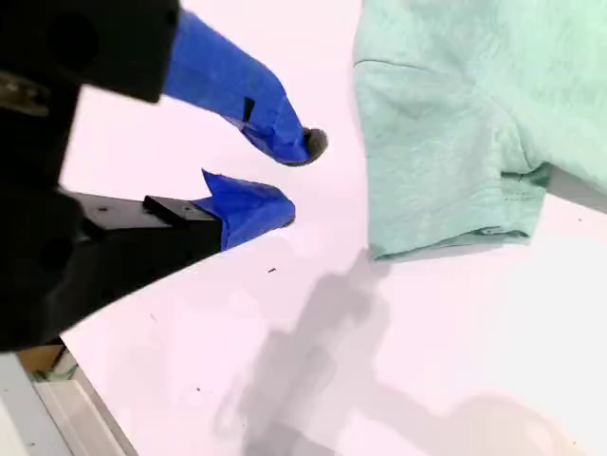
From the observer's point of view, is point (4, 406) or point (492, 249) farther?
point (4, 406)

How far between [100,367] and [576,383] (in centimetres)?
28.4

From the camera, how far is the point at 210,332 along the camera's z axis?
9.10 inches

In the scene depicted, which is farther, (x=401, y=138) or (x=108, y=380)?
(x=108, y=380)

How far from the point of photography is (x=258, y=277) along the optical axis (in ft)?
0.704

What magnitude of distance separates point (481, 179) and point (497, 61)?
4.9 cm

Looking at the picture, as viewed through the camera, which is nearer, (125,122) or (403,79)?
(403,79)

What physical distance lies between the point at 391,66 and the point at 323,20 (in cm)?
5.4

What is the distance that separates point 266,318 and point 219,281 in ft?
0.130

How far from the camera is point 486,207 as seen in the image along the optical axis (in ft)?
0.483

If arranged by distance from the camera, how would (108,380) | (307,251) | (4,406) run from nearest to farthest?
(307,251) → (108,380) → (4,406)

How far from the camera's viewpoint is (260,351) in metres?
0.209

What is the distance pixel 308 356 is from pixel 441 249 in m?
0.084

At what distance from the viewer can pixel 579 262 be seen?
136 mm

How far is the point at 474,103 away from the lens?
0.513ft

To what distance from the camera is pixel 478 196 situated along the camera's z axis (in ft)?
0.492

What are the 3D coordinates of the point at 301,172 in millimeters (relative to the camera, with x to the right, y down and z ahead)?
(-12, -26, 204)

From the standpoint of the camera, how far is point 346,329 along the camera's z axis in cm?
18.1

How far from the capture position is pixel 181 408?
238mm

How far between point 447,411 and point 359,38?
0.172 m

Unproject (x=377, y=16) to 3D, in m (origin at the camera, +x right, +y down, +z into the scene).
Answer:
(0.023, -0.097, 0.180)

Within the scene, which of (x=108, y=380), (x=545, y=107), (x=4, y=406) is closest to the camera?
(x=545, y=107)

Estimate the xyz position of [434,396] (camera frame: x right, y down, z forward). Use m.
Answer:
(0.041, 0.073, 0.155)
